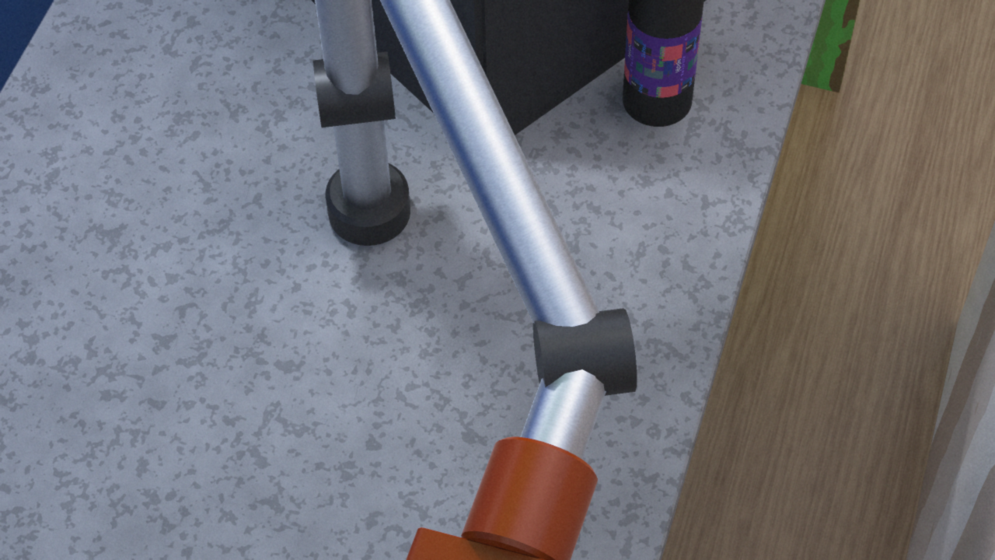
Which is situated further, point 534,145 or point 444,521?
point 534,145

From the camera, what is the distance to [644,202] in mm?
1555

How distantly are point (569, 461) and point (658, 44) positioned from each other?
0.515 metres

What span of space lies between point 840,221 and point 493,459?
140.0 centimetres

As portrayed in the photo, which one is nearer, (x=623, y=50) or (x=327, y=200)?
(x=327, y=200)

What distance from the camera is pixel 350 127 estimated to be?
1423 millimetres

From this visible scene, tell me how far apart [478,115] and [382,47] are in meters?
0.482

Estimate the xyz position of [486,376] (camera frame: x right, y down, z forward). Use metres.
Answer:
(-0.009, 0.075, 1.468)

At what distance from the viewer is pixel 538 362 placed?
3.801ft

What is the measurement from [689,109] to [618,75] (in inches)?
2.81

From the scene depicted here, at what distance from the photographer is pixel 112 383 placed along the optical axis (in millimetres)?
1469

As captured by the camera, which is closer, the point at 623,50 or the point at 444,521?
the point at 444,521

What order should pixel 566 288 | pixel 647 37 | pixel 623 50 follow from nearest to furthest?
1. pixel 566 288
2. pixel 647 37
3. pixel 623 50

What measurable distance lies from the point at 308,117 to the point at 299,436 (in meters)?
0.309

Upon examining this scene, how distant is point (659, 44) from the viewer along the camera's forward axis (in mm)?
1508

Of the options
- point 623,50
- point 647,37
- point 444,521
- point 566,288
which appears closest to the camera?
point 566,288

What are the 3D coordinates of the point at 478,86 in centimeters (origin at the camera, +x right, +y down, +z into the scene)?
(-1.2, -11.9, 115.7)

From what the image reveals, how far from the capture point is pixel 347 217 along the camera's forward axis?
1.509m

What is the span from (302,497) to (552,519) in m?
0.375

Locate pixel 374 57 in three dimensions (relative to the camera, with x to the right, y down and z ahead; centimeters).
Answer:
(-9.0, -16.3, 137.7)

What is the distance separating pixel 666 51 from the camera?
1.515m

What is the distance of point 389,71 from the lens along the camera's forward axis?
1393mm

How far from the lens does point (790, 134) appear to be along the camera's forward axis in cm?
250.3
